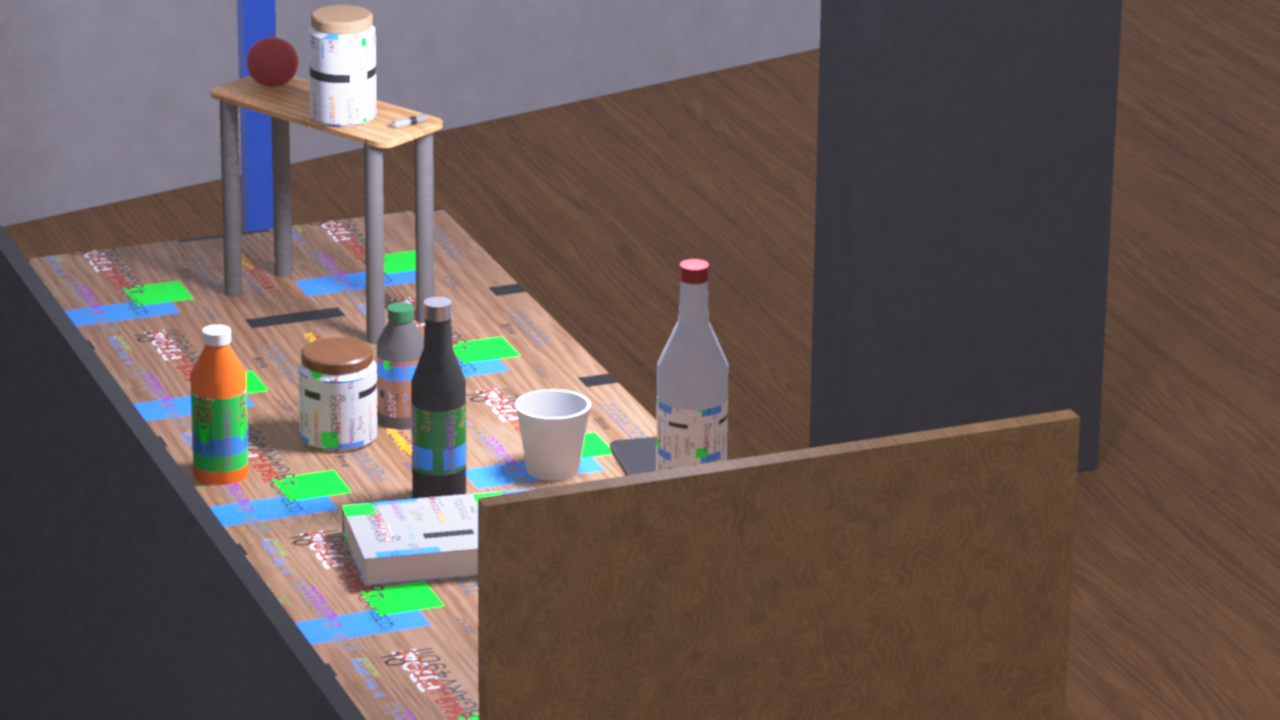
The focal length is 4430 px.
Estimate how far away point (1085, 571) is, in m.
6.83
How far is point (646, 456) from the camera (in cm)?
495.5
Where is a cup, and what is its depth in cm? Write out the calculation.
Pixel: (552, 432)
Edges: (521, 435), (584, 435)
Size in pixels = 584 - 521 = 63 px
True size ≈ 7.0 cm
Depth = focal length × true size / size in pixels = 4430 × 7.0 / 63 = 492.2 cm
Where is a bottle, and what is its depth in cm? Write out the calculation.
Pixel: (397, 366)
Edges: (387, 427), (406, 303)
Size in pixels = √((406 - 387)² + (427 - 303)²) = 125 px
True size ≈ 14.7 cm
Depth = focal length × true size / size in pixels = 4430 × 14.7 / 125 = 521.0 cm
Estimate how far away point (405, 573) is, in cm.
465.8
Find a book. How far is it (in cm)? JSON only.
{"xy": [414, 538], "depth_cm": 468.7}
